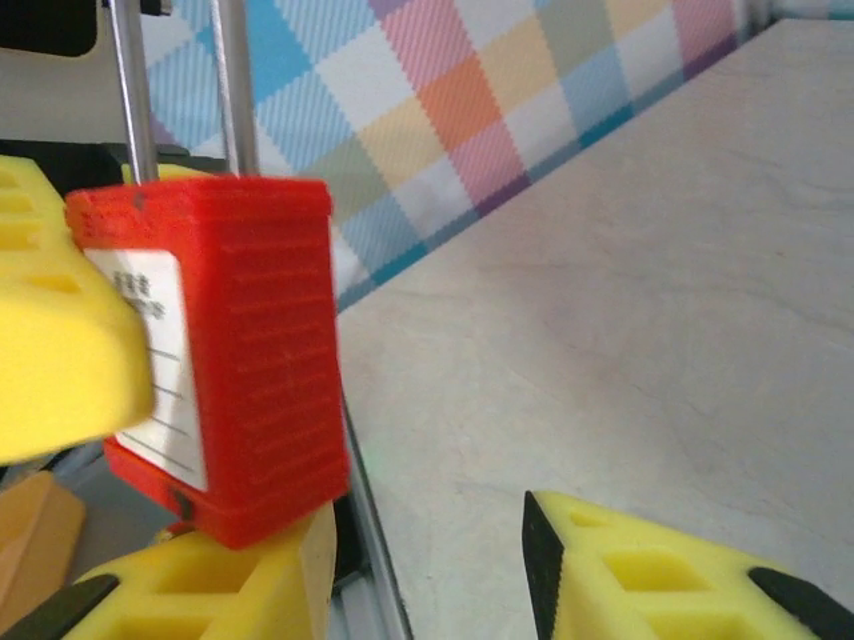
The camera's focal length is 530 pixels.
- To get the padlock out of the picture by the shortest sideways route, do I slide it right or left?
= left
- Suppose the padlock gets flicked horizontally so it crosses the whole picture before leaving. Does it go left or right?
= right
